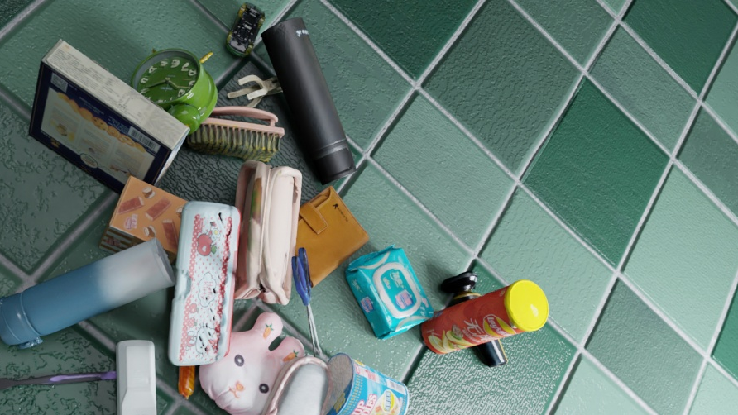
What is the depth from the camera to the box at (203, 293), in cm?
95.3
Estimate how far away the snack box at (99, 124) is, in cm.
96.8
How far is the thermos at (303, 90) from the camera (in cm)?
116.0
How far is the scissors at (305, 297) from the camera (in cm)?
106.7
